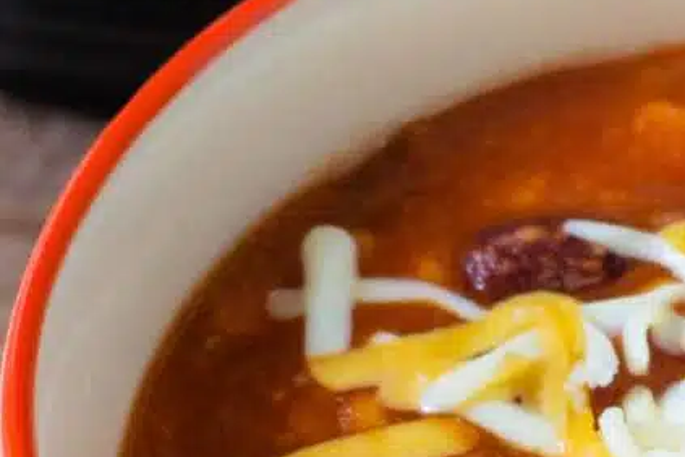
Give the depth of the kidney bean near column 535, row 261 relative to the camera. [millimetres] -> 475 millimetres.
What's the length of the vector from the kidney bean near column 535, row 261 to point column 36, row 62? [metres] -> About 0.088 metres apart.
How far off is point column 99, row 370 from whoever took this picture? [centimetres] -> Roughly 45.3 centimetres from the viewpoint.
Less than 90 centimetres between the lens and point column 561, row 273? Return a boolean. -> true
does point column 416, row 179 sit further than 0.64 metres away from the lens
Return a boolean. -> false
